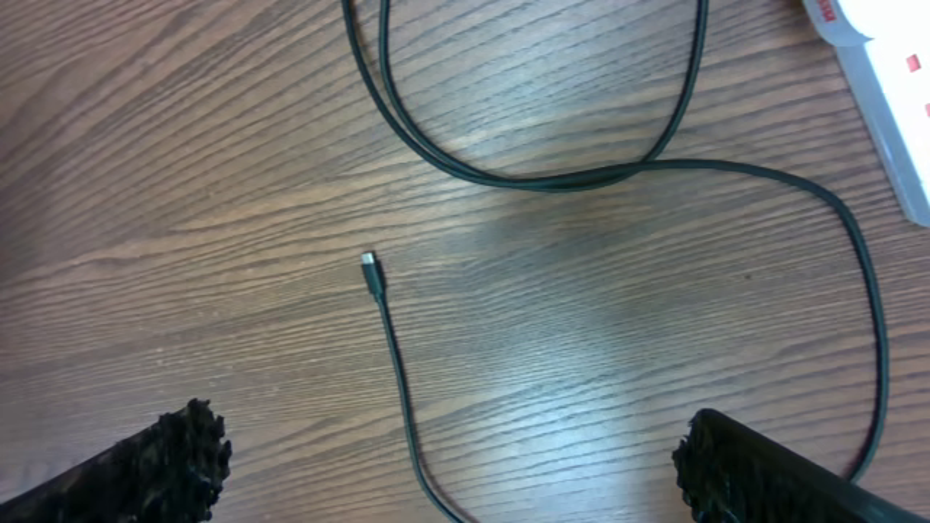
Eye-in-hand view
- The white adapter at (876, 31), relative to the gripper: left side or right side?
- Right!
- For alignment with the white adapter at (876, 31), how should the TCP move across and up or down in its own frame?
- Move 0.161m right and 0.076m up.
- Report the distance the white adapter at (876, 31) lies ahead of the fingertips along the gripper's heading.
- 0.131m more.
